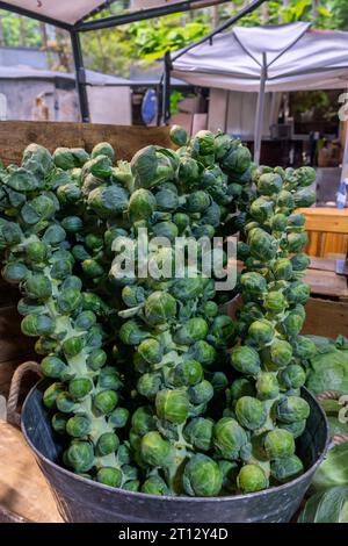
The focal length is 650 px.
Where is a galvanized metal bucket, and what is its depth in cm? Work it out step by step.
Location: (156, 507)
Opposite edges: (44, 474), (306, 488)
Size in pixels = sqrt((306 - 44)^2 + (488 - 474)^2) = 262 px
Real size: about 35.6 cm
Distance from the camera = focal length * real size / size in pixels = 650 * 35.6 / 262 = 88.3 cm
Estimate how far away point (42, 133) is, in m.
1.39
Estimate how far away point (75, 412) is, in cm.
97.1
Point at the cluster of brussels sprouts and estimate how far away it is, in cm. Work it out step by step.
Location: (273, 325)
Opposite edges: (266, 486), (277, 167)
Size in pixels = sqrt((277 - 266)^2 + (486 - 167)^2) = 319 px
Real size: about 47.0 cm
Distance from the camera = focal length * real size / size in pixels = 650 * 47.0 / 319 = 95.8 cm
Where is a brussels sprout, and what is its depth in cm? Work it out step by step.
Location: (202, 476)
Opposite edges: (194, 455), (209, 496)
Size in pixels = sqrt((209 - 194)^2 + (496 - 455)^2) = 44 px
Real size: about 5.9 cm
Distance from the camera = focal length * real size / size in pixels = 650 * 5.9 / 44 = 87.2 cm
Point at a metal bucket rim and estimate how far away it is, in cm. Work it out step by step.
Location: (179, 497)
Opposite edges: (35, 453), (313, 472)
Size in pixels = sqrt((313 - 35)^2 + (472 - 453)^2) = 279 px
Real size: about 36.7 cm
Distance from the camera = focal length * real size / size in pixels = 650 * 36.7 / 279 = 85.5 cm
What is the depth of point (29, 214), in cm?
92.2
